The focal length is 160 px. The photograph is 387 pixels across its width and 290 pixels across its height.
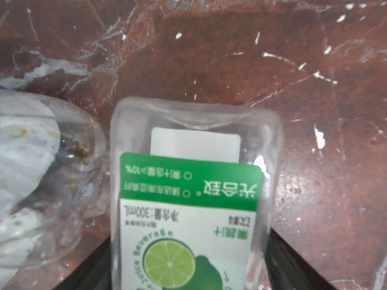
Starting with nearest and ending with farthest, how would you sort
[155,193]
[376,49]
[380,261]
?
[155,193], [376,49], [380,261]

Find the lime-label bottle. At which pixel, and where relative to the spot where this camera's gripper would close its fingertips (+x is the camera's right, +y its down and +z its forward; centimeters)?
[189, 200], offset (-0.2, -3.1, -3.6)

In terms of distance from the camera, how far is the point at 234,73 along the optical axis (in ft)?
0.297

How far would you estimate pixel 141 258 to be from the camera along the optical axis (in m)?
0.066

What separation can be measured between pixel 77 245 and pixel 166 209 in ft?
0.332

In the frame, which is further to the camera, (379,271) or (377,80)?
(379,271)

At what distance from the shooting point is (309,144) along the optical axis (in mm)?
95

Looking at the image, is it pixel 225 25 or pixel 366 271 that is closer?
pixel 225 25

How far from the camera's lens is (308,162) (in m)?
0.097

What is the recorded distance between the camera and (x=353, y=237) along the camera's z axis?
104mm

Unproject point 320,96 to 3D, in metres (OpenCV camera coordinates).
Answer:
(0.071, -0.025, 0.090)

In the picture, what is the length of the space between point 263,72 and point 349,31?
4.6cm

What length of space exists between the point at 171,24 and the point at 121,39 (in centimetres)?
2.9

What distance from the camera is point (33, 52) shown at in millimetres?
94

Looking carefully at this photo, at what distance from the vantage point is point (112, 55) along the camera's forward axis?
9.2cm

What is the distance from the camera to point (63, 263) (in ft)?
0.392

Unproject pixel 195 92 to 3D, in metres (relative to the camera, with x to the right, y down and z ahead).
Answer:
(0.001, -0.028, 0.093)

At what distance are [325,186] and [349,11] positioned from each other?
8.9 cm
